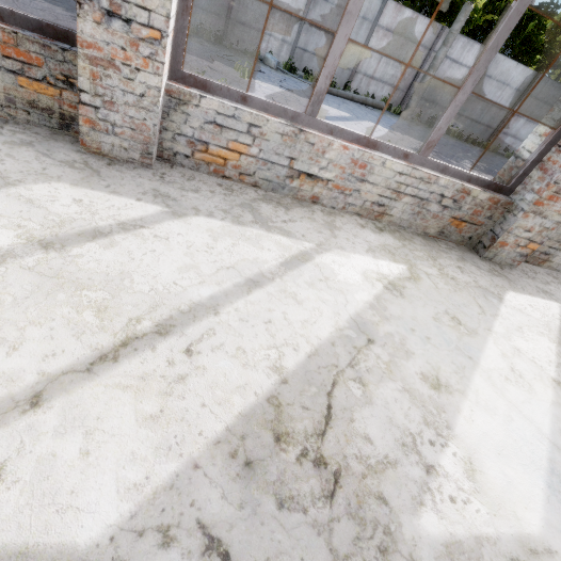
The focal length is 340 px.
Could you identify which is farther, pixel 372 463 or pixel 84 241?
pixel 84 241

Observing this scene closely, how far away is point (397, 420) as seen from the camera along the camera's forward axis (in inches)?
80.7

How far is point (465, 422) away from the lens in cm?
223

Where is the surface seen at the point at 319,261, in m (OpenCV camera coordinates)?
(0.33, -0.16, 2.97)

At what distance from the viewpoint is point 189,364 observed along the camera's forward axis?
182 centimetres

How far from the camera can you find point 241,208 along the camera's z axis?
3147 mm

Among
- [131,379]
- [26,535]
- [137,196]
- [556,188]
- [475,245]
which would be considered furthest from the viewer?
[475,245]

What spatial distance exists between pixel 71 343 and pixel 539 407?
317 centimetres

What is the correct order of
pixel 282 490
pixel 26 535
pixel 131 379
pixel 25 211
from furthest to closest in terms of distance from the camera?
pixel 25 211
pixel 131 379
pixel 282 490
pixel 26 535

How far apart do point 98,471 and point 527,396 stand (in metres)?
2.91

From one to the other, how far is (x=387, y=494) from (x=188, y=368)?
118 centimetres

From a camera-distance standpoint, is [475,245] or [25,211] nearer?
[25,211]

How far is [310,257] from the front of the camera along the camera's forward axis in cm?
297

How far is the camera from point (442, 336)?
2.82 meters

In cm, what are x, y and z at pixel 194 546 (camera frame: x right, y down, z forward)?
(-33, 100, 129)

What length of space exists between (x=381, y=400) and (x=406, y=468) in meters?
0.38

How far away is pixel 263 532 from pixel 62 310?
144 cm

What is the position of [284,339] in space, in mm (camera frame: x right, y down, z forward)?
(20, 378, 2187)

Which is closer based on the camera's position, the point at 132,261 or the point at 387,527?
the point at 387,527

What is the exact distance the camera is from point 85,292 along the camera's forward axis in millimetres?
1908

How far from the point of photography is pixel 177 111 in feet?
9.69

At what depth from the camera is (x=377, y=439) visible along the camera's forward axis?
1907mm

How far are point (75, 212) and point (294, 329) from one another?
172 centimetres
